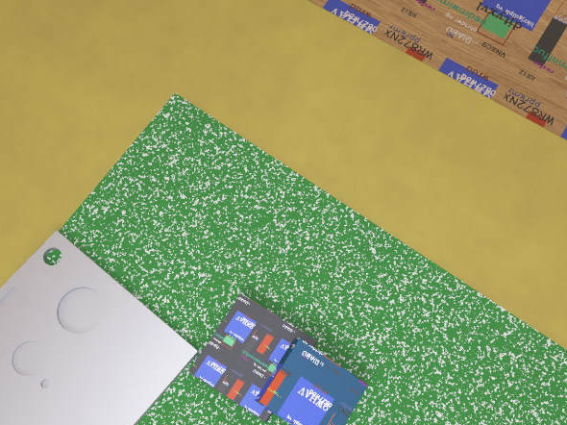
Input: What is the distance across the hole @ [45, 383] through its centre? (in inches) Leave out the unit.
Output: 0.4
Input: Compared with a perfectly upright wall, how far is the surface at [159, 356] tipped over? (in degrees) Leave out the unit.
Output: 90
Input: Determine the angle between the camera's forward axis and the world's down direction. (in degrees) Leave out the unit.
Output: 19
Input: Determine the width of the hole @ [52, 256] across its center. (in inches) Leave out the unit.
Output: 0.8
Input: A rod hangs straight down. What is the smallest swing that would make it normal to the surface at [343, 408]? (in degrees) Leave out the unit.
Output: 18
